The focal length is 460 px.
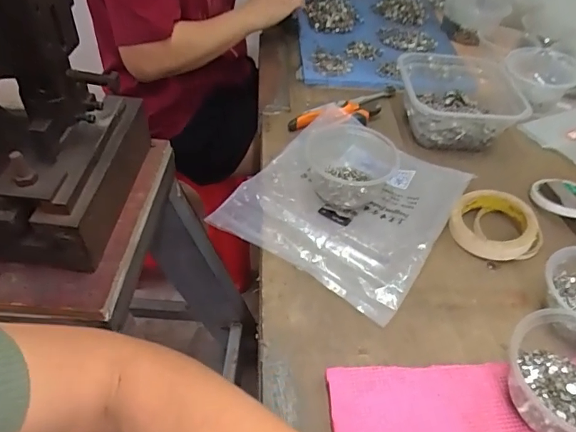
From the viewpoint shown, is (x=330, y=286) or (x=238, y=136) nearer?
(x=330, y=286)

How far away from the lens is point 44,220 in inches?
18.79

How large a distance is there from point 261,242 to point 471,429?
0.274 metres

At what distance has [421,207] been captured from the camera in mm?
565

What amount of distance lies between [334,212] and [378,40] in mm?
465

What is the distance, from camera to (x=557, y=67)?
75.3 centimetres

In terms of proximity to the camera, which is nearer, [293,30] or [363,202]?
[363,202]

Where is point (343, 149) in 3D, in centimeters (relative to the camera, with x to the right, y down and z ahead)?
(7.6, -9.1, 62.7)

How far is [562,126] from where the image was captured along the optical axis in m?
0.715

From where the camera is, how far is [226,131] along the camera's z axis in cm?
102.4

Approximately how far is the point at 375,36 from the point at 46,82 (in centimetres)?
61.5

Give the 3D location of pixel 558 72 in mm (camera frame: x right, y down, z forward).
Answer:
(457, -243, 752)

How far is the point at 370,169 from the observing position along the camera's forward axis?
0.634 m

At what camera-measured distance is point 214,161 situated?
3.492ft

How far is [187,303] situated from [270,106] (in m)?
0.570

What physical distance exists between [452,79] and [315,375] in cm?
58.7

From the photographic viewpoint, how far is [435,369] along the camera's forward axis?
1.374ft

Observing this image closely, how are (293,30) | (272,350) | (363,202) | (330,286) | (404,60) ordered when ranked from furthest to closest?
(293,30)
(404,60)
(363,202)
(330,286)
(272,350)

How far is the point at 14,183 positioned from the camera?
47.0cm

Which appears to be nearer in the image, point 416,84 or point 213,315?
point 416,84

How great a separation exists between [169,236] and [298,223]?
0.330m

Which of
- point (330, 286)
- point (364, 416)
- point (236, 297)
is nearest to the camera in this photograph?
point (364, 416)

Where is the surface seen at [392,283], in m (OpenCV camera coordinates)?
(0.112, 0.072, 0.489)
